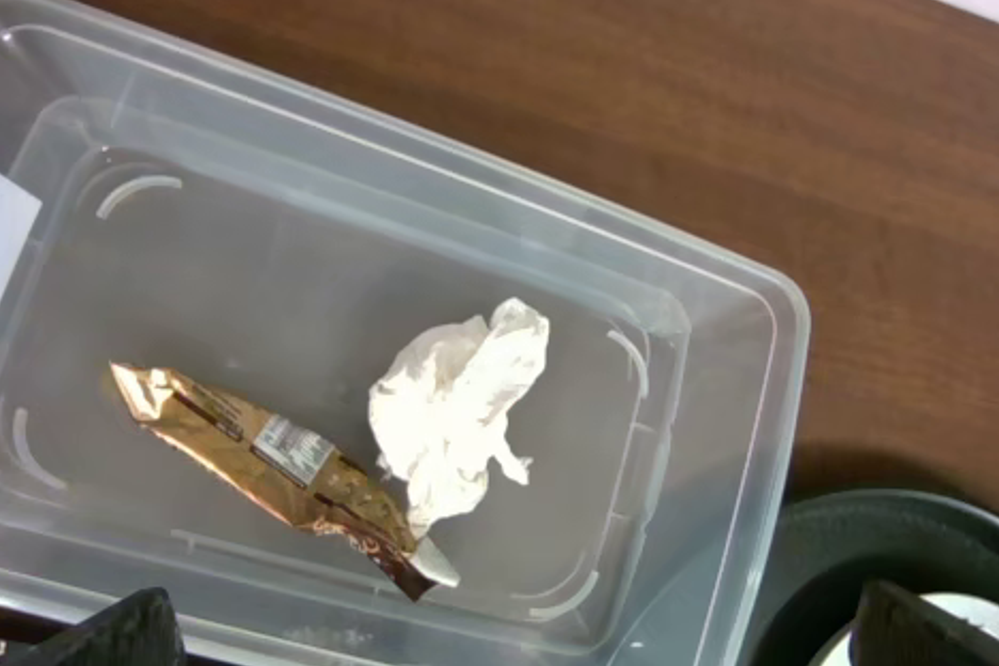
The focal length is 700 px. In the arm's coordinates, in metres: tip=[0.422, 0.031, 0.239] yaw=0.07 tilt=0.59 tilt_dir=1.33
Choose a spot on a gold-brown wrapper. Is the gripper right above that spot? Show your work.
Gold-brown wrapper: at (276, 460)
Where the gripper would land: (420, 504)
Gap right in the picture ≈ -0.062 m
Gap up in the picture ≈ 0.019 m
Picture right, in the arm's axes = (cos(yaw), sin(yaw)) = (cos(0.07), sin(0.07)) = (0.998, 0.070)
Picture up, in the arm's axes = (-sin(yaw), cos(yaw)) = (-0.070, 0.998)
Move = gap right · picture right + gap up · picture up = -0.062 · (0.998, 0.070) + 0.019 · (-0.070, 0.998) = (-0.063, 0.015) m
Target = tip + move = (0.422, 0.031) + (-0.063, 0.015) = (0.359, 0.046) m
Length of the move = √((-0.063)² + 0.015²) = 0.065 m
Lined up (within 0.02 m)? 0.065 ≥ 0.02, so no
